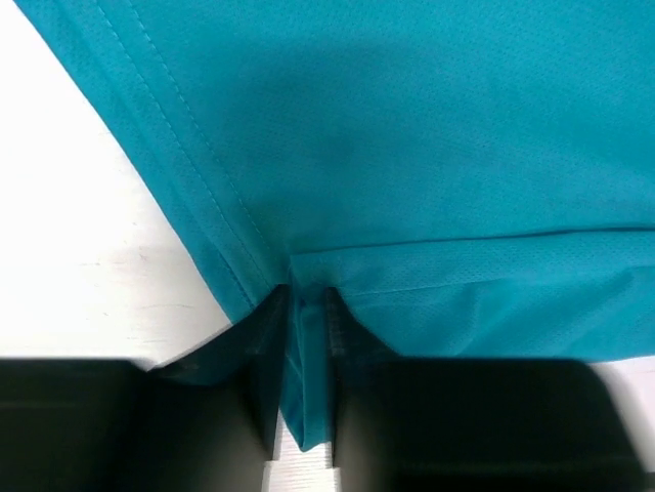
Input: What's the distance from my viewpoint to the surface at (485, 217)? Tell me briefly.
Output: Close to 14.8 centimeters.
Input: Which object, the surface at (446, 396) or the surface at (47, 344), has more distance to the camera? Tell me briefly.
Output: Farther: the surface at (47, 344)
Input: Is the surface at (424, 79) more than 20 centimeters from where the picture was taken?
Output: no
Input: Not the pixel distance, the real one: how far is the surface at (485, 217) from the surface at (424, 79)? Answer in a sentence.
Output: The distance is about 5.6 centimeters.
